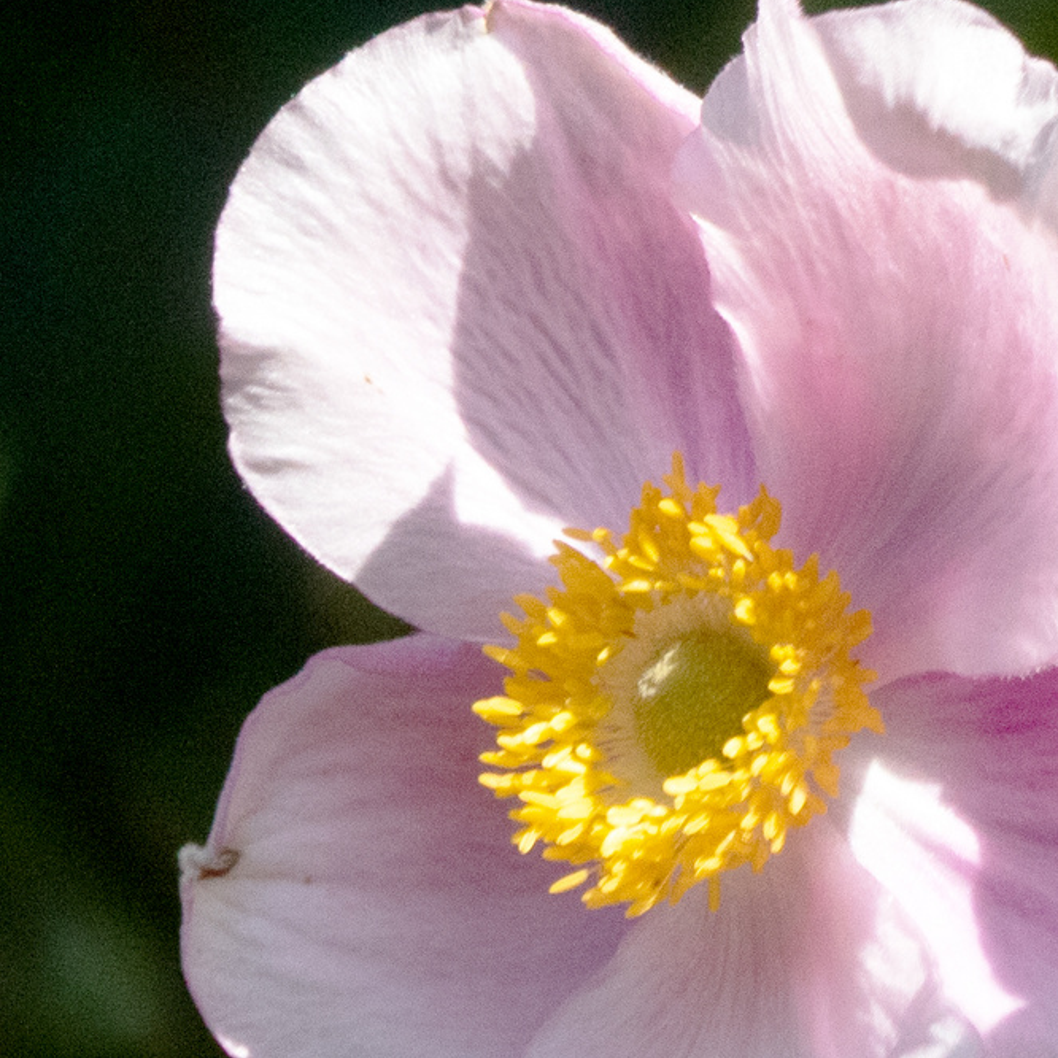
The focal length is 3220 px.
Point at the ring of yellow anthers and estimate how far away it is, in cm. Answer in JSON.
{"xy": [674, 699], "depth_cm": 15.0}
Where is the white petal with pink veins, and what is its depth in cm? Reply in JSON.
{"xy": [933, 326], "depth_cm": 13.5}
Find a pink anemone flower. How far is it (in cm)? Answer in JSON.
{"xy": [695, 690], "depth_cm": 15.0}
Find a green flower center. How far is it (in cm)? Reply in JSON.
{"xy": [698, 696], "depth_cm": 15.0}
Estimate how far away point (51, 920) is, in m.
0.178
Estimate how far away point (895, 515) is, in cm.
14.3
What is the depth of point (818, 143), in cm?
13.2
